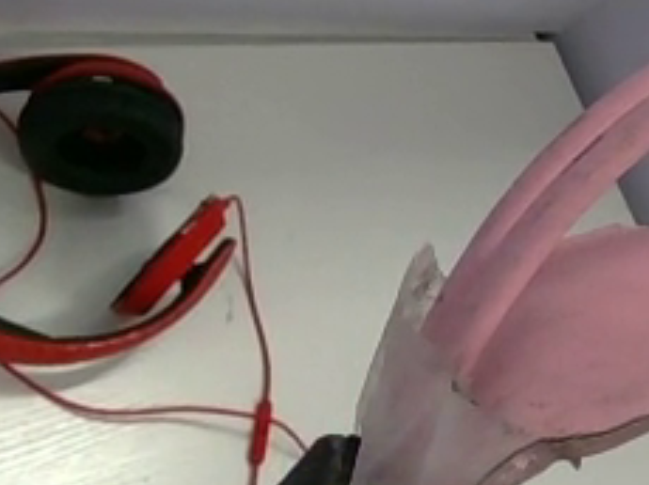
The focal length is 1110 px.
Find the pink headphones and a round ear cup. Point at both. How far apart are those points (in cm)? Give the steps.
Pink headphones: pixel (562, 345), depth ≈ 12.6 cm
Round ear cup: pixel (100, 133), depth ≈ 62.0 cm
Difference in the image plane ≈ 23.7 cm
Depth difference = 62.0 − 12.6 = 49.4 cm
Total distance = √(difference in the image plane² + depth difference²) = √(23.7² + 49.4²) = 54.8 cm
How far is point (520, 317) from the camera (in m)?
0.133
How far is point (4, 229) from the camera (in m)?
0.607
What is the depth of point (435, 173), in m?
0.854
